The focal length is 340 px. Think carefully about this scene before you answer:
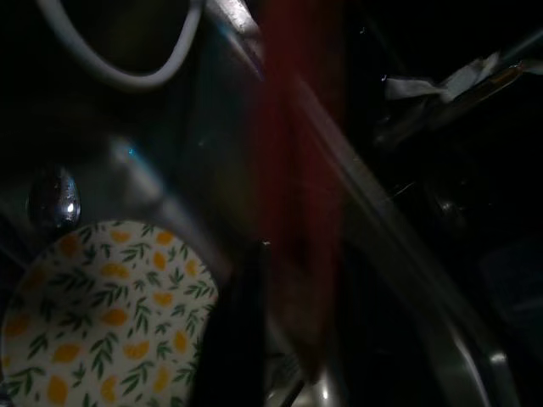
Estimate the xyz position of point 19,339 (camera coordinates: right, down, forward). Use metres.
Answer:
(-0.179, 0.100, 0.235)

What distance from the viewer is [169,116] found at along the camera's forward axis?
356 mm

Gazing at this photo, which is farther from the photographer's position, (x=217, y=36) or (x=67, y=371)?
(x=217, y=36)

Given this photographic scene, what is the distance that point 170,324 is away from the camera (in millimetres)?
312

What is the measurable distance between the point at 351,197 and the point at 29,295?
28.0 cm

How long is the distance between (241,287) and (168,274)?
10.87 inches

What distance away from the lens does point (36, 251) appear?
27.9cm

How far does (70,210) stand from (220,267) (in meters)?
0.16

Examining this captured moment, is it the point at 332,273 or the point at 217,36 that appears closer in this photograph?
the point at 332,273

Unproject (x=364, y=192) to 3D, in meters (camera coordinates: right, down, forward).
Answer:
(0.088, -0.005, 0.329)

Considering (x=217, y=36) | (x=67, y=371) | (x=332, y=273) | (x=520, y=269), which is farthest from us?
(x=520, y=269)

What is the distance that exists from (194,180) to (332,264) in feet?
1.03

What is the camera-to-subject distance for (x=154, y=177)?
38.2cm

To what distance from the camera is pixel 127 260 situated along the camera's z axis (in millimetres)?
313

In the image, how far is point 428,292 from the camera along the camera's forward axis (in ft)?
1.11

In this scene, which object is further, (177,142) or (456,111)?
(177,142)

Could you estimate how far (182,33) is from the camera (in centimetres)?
26.0

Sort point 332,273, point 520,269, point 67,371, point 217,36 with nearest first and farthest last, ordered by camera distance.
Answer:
point 332,273
point 67,371
point 217,36
point 520,269

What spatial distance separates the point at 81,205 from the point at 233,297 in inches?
11.75

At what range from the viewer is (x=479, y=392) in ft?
1.05

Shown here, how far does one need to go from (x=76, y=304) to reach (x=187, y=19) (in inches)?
9.59

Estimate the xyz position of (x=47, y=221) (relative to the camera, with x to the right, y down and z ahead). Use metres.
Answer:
(-0.199, 0.021, 0.294)

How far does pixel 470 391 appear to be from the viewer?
32.1 cm
